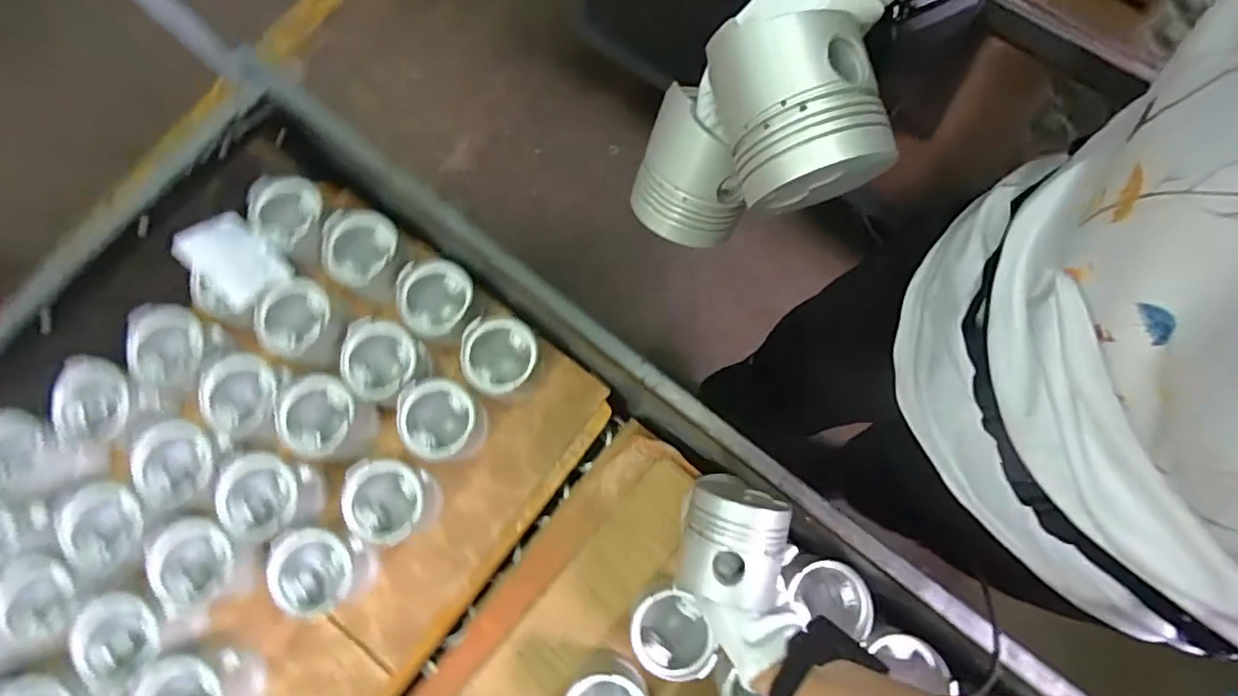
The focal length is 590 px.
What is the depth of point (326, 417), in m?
0.63
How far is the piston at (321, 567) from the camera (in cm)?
64.3
